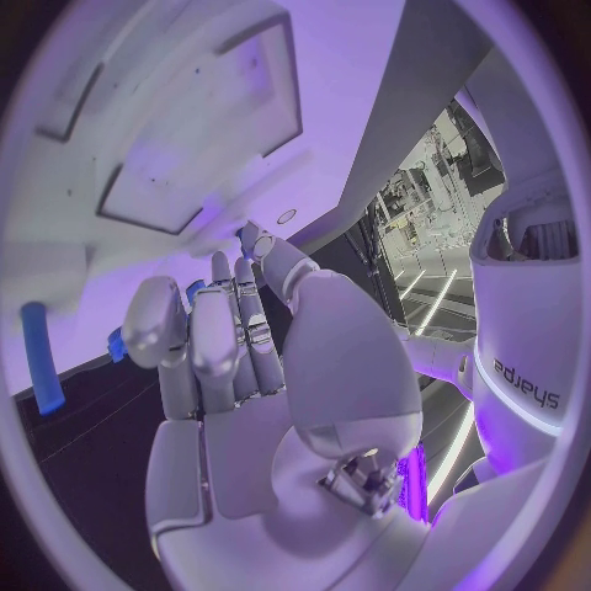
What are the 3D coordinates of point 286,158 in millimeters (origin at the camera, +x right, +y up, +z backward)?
(-2, 66, -88)

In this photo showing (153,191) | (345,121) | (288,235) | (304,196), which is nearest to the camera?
(153,191)

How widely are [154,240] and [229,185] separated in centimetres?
5.3

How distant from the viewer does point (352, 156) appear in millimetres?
130

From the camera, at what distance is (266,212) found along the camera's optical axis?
0.437ft

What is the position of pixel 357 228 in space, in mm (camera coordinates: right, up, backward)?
(314, 246, -707)

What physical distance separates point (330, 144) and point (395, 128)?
0.292 feet

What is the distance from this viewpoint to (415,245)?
2.98 m

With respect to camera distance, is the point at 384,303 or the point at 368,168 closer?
the point at 368,168

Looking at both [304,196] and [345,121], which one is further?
[304,196]

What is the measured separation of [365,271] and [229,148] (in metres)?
0.72

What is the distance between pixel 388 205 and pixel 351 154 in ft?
13.29

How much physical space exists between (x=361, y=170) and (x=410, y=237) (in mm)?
3867

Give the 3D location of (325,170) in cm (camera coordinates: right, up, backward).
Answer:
(3.1, 8.7, -12.7)

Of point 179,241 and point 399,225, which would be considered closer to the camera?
point 179,241

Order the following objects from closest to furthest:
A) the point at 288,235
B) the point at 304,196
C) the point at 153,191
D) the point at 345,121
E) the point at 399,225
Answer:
the point at 153,191 < the point at 345,121 < the point at 304,196 < the point at 288,235 < the point at 399,225

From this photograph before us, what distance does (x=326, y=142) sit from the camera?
92mm

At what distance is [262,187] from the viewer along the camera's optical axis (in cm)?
10.0

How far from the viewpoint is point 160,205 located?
45 mm

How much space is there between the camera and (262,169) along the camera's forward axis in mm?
84

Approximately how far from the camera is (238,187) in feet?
0.28

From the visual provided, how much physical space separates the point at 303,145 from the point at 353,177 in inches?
4.98

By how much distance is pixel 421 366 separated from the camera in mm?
366
